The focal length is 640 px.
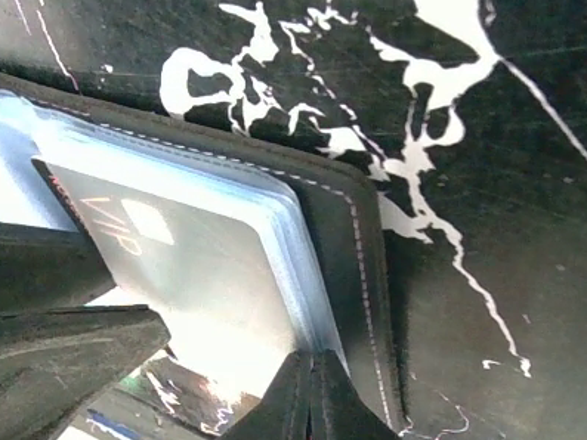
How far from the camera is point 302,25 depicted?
3.58 inches

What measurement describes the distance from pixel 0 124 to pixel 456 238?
9.5cm

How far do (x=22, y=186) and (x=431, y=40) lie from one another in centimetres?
10.9

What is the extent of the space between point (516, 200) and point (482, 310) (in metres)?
0.031

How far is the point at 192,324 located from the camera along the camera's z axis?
16.3 centimetres

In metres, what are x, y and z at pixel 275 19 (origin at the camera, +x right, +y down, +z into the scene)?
(-0.002, -0.028, 0.093)

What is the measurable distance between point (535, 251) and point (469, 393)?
0.182ft

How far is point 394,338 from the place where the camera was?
0.465 feet

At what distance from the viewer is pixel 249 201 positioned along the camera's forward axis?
109 mm

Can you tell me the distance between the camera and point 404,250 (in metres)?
0.116

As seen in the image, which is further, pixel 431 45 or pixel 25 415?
pixel 25 415

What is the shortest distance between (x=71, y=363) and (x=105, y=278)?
0.033 m

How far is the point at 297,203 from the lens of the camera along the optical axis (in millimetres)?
111

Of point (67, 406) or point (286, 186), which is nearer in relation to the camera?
point (286, 186)

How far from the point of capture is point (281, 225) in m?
0.111

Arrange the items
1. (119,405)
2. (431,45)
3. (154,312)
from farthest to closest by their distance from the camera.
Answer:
(119,405), (154,312), (431,45)

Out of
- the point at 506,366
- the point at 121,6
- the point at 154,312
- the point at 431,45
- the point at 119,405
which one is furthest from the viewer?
the point at 119,405

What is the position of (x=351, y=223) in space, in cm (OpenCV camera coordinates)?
(1.0, 0.1, 10.8)

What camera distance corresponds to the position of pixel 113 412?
373 mm

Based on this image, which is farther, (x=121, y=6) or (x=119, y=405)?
(x=119, y=405)

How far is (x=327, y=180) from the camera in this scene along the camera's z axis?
10.4 centimetres

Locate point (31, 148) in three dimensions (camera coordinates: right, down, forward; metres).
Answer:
(-0.055, -0.015, 0.138)
